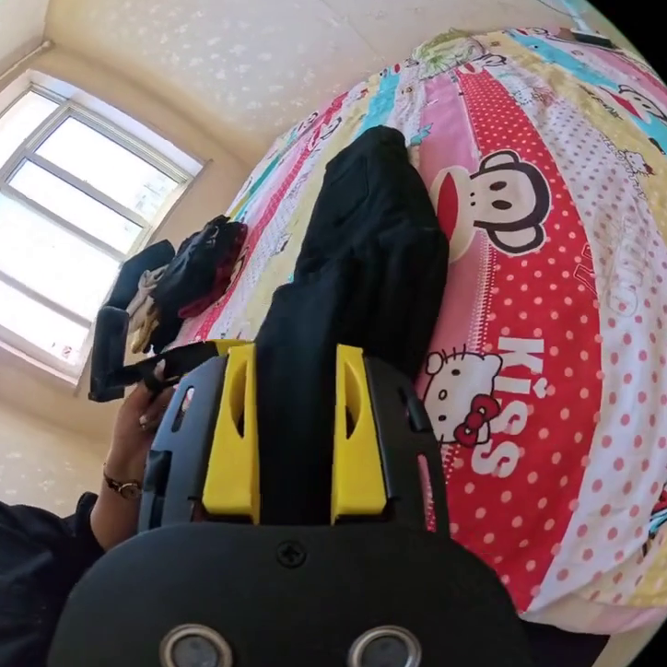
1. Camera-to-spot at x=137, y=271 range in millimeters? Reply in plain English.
Depth: 705 mm.
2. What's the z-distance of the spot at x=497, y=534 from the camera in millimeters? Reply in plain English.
Roughly 119 mm from the viewpoint.
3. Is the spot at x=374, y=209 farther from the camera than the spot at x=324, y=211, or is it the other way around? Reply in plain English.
I think the spot at x=324, y=211.
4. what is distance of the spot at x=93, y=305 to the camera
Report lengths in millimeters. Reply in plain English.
I'd estimate 1184 mm.
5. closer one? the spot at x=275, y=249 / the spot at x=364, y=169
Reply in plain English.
It's the spot at x=364, y=169.
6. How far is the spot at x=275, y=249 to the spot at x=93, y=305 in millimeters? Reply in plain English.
~1521 mm
